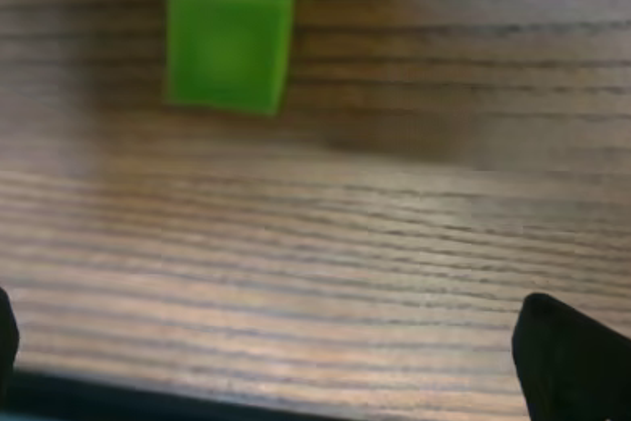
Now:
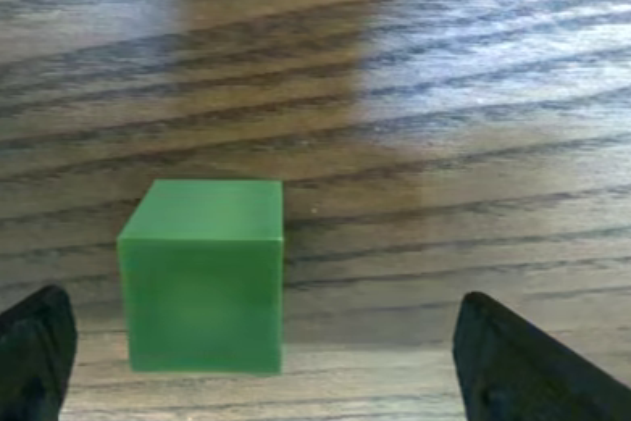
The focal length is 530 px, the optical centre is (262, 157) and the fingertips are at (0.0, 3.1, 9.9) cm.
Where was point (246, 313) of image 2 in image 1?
[255, 62]
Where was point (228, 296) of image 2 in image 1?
[243, 46]
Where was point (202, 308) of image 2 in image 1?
[224, 55]
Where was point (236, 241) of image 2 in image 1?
[252, 1]
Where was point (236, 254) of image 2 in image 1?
[251, 10]
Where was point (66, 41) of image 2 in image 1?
out of view
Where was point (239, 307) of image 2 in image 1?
[250, 56]
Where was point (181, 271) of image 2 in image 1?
[212, 23]
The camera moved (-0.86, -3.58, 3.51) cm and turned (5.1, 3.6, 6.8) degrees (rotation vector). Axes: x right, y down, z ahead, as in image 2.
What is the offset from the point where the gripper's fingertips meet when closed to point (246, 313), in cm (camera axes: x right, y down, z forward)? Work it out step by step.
Match in image 1: (255, 62)
Lens distortion: small
Without the rotation = (255, 62) rotated by (-5.1, -3.6, -6.8) degrees = (214, 113)
Parallax in y = 113 - 313 = -200 px
Pixels from centre = 113 - 157 = -44 px
Depth = (focal length · move down - pixels from centre · move ahead) / parallax = (530 · (-3.58) - (-44) · 3.51) / (-200) = (-1897.4 - (-154.44)) / (-200) = -1742.96 / (-200) = 8.7 cm
Right of the camera = (x - centre x) · depth / focal length = (246 - 262) · 8.7 / 530 = -0.3 cm
Down from the camera = (y - centre y) · depth / focal length = (313 - 157) · 8.7 / 530 = 2.6 cm
From the fingertips = (right, down, depth) - fingertips = (-0.3, 2.6, 8.7) - (0.0, 3.1, 9.9) = (-0.3, -0.5, -1.2) cm
Between the fingers? yes
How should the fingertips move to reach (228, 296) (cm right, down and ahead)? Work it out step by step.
Match in image 1: (243, 46)
Lens distortion: small
Without the rotation = (243, 46) rotated by (-5.1, -3.6, -6.8) degrees = (200, 99)
Parallax in y = 99 - 296 = -197 px
Pixels from centre = 99 - 157 = -58 px
Depth = (focal length · move down - pixels from centre · move ahead) / parallax = (530 · (-3.58) - (-58) · 3.51) / (-197) = (-1897.4 - (-203.58)) / (-197) = -1693.82 / (-197) = 8.6 cm
Right of the camera = (x - centre x) · depth / focal length = (228 - 262) · 8.6 / 530 = -0.6 cm
Down from the camera = (y - centre y) · depth / focal length = (296 - 157) · 8.6 / 530 = 2.3 cm
From the fingertips = (right, down, depth) - fingertips = (-0.6, 2.3, 8.6) - (0.0, 3.1, 9.9) = (-0.6, -0.8, -1.3) cm
Between the fingers? maybe
